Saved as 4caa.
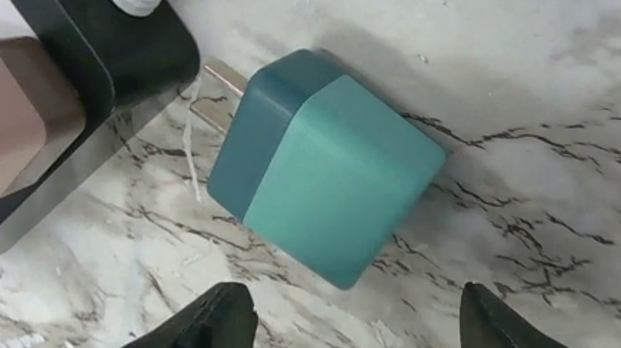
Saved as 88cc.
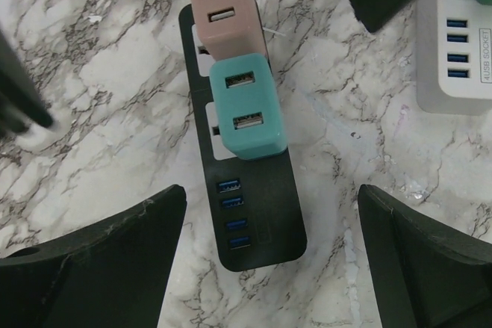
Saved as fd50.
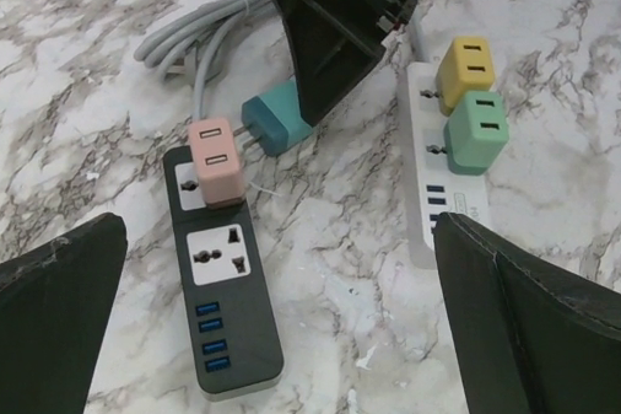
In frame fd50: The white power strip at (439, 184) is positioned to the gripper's right.
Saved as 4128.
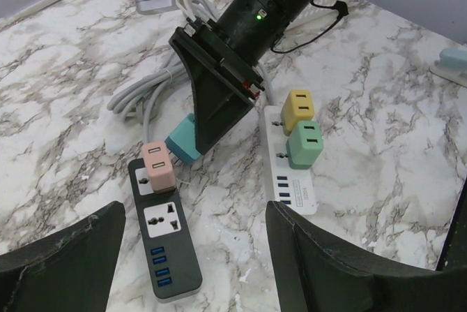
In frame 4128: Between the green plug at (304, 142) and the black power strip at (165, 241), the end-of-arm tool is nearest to the black power strip.
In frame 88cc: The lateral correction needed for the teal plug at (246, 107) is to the left.
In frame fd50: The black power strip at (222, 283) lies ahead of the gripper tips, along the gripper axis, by 7 centimeters.
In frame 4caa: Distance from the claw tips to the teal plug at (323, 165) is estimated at 3 centimeters.
